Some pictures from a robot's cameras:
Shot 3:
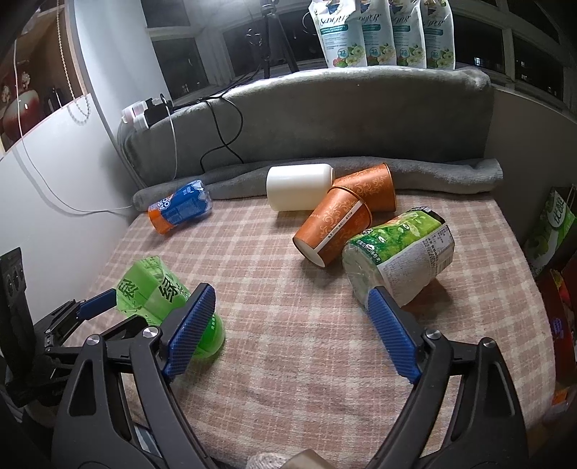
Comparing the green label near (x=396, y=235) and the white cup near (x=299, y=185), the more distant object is the white cup.
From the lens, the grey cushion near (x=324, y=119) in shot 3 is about 33.4 centimetres away.
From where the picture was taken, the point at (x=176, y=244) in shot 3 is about 37.6 centimetres away.
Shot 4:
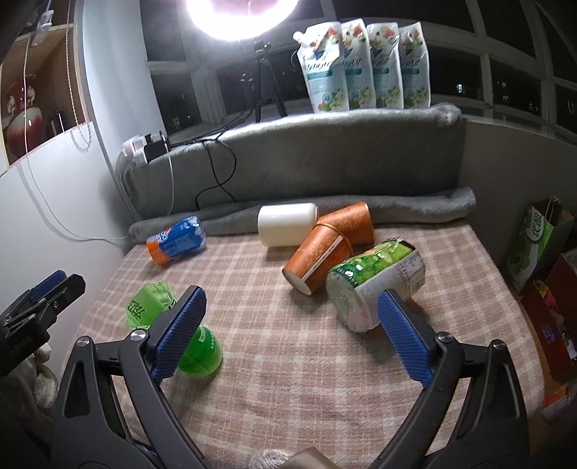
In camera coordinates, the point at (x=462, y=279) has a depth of 24.6 centimetres.
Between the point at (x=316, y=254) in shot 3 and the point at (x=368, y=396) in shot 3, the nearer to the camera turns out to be the point at (x=368, y=396) in shot 3.
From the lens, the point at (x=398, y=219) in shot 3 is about 20.1 centimetres away.
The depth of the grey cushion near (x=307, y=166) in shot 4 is 40.4 centimetres.
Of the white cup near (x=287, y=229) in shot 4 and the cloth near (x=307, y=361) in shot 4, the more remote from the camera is the white cup.
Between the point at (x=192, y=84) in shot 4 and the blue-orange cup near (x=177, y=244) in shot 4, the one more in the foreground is the blue-orange cup near (x=177, y=244) in shot 4.
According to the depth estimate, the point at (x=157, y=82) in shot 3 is 55.1 centimetres from the camera.
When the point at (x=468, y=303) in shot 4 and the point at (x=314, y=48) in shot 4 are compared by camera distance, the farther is the point at (x=314, y=48) in shot 4.
